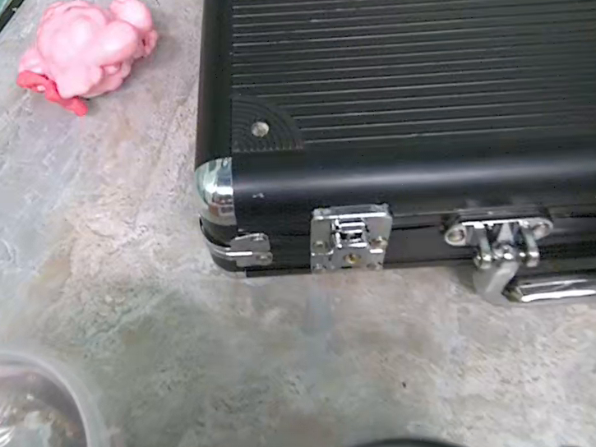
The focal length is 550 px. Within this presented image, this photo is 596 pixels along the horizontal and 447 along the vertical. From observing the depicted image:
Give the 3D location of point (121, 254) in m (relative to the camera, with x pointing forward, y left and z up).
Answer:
(0.231, 0.075, -0.011)

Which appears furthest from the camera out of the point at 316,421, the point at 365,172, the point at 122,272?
the point at 122,272

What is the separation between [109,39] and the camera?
23.6cm

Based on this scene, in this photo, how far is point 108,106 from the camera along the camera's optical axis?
10.55 inches

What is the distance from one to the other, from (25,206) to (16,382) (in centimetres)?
11.6

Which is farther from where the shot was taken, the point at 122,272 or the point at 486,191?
the point at 122,272

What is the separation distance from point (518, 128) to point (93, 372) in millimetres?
171

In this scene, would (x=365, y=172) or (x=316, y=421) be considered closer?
(x=365, y=172)

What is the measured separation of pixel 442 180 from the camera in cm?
17.6

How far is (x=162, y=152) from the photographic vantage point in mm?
255

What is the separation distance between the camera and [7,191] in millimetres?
247

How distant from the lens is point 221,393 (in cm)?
20.6

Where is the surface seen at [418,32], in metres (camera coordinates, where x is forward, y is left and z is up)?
(0.202, -0.044, 0.067)

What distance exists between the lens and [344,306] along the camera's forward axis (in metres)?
0.219

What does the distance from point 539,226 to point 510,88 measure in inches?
1.75

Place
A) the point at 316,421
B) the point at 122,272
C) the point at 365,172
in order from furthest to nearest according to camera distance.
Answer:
the point at 122,272 → the point at 316,421 → the point at 365,172

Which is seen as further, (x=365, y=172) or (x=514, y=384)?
(x=514, y=384)

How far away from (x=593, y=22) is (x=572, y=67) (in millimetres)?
25

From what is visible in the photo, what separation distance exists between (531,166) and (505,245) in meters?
0.025

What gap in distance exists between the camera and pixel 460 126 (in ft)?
0.598

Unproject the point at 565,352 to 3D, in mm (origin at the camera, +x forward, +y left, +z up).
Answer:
(211, -95, -42)

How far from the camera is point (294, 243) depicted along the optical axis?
0.641 feet

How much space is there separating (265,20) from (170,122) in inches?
3.16
